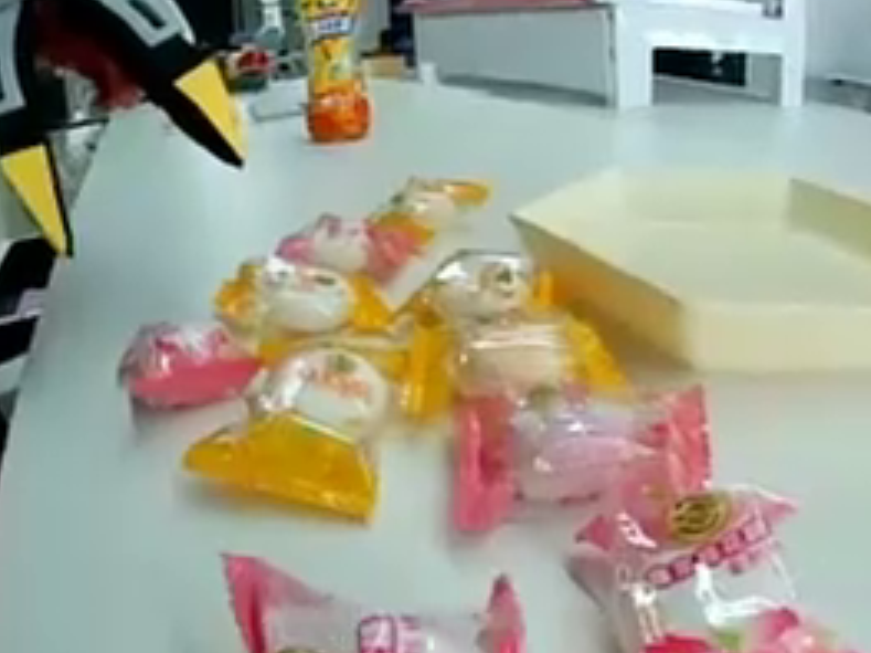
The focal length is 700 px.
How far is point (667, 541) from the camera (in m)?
0.130
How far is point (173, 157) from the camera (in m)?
0.708
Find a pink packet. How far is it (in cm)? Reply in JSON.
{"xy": [554, 445], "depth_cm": 16.2}
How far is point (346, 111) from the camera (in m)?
0.669
